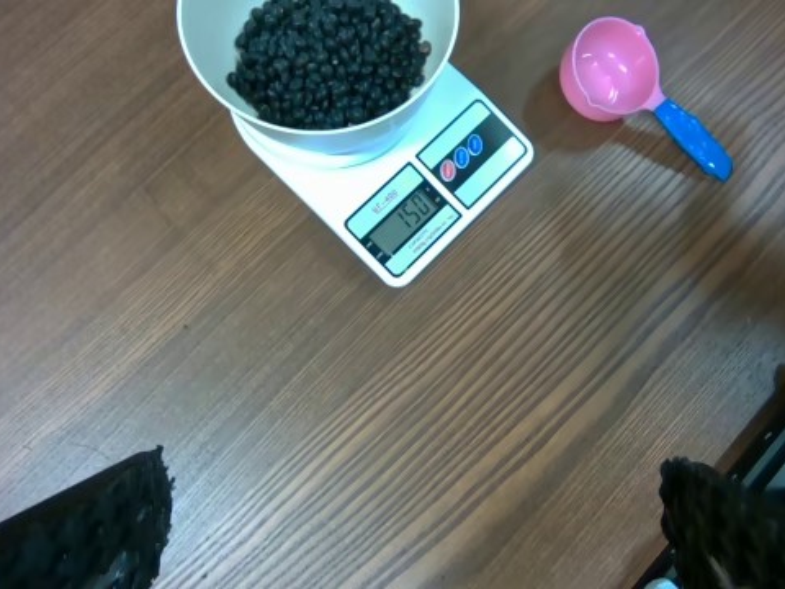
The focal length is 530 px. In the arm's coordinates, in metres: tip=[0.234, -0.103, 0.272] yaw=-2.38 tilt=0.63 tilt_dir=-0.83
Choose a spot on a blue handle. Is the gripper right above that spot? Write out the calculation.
Blue handle: at (686, 130)
Going straight down, the gripper lands at: (419, 414)
Error right in the picture ≈ 0.199 m
Error up in the picture ≈ 0.211 m
Picture right, in the arm's axes = (cos(yaw), sin(yaw)) = (cos(-2.38), sin(-2.38)) = (-0.724, -0.690)
Picture up, in the arm's axes = (-sin(yaw), cos(yaw)) = (0.690, -0.724)
Move = error right · picture right + error up · picture up = 0.199 · (-0.724, -0.690) + 0.211 · (0.690, -0.724) = (0.002, -0.290) m
Goal = tip + move = (0.234, -0.103) + (0.002, -0.290) = (0.236, -0.393) m
Distance to move = √(0.002² + (-0.290)²) = 0.290 m
Lined up (within 0.02 m)? 0.290 ≥ 0.02, so no
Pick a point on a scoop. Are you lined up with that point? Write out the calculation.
Scoop: at (610, 64)
Going straight down, the gripper lands at: (419, 414)
Error right in the picture ≈ 0.147 m
Error up in the picture ≈ 0.270 m
Picture right, in the arm's axes = (cos(yaw), sin(yaw)) = (cos(-2.38), sin(-2.38)) = (-0.724, -0.690)
Picture up, in the arm's axes = (-sin(yaw), cos(yaw)) = (0.690, -0.724)
Move = error right · picture right + error up · picture up = 0.147 · (-0.724, -0.690) + 0.270 · (0.690, -0.724) = (0.080, -0.297) m
Goal = tip + move = (0.234, -0.103) + (0.080, -0.297) = (0.314, -0.400) m
Distance to move = √(0.080² + (-0.297)²) = 0.308 m
Lined up (within 0.02 m)? 0.308 ≥ 0.02, so no
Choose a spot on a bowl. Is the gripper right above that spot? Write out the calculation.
Bowl: at (210, 51)
Going straight down, the gripper lands at: (419, 414)
Error right in the picture ≈ -0.135 m
Error up in the picture ≈ 0.225 m
Picture right, in the arm's axes = (cos(yaw), sin(yaw)) = (cos(-2.38), sin(-2.38)) = (-0.724, -0.690)
Picture up, in the arm's axes = (-sin(yaw), cos(yaw)) = (0.690, -0.724)
Move = error right · picture right + error up · picture up = -0.135 · (-0.724, -0.690) + 0.225 · (0.690, -0.724) = (0.253, -0.070) m
Goal = tip + move = (0.234, -0.103) + (0.253, -0.070) = (0.487, -0.173) m
Distance to move = √(0.253² + (-0.070)²) = 0.263 m
Lined up (within 0.02 m)? 0.263 ≥ 0.02, so no
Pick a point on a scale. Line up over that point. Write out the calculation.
Scale: at (399, 195)
Going straight down, the gripper lands at: (419, 414)
Error right in the picture ≈ -0.016 m
Error up in the picture ≈ 0.153 m
Picture right, in the arm's axes = (cos(yaw), sin(yaw)) = (cos(-2.38), sin(-2.38)) = (-0.724, -0.690)
Picture up, in the arm's axes = (-sin(yaw), cos(yaw)) = (0.690, -0.724)
Move = error right · picture right + error up · picture up = -0.016 · (-0.724, -0.690) + 0.153 · (0.690, -0.724) = (0.117, -0.100) m
Goal = tip + move = (0.234, -0.103) + (0.117, -0.100) = (0.351, -0.203) m
Distance to move = √(0.117² + (-0.100)²) = 0.154 m
Lined up to begin with (within 0.02 m)? 0.154 ≥ 0.02, so no
